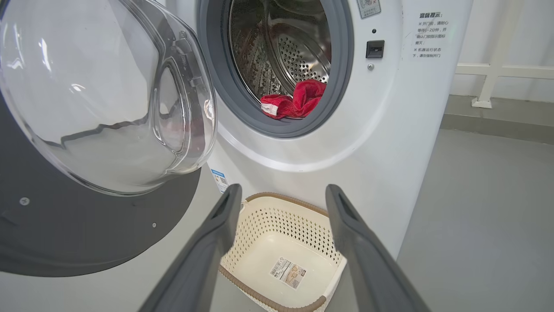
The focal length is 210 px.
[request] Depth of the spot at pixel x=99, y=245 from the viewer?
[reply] Roughly 23.6 centimetres.
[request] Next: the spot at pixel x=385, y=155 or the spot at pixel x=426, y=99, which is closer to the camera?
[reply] Looks like the spot at pixel x=426, y=99.
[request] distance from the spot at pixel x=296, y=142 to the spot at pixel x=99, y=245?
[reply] Looks like 36.1 centimetres.
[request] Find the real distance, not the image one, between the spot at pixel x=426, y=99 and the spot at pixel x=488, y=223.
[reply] My estimate is 52.6 centimetres.
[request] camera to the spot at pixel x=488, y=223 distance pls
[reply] 54.2 centimetres.
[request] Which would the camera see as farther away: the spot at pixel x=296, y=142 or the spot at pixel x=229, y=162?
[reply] The spot at pixel x=229, y=162 sits farther back.
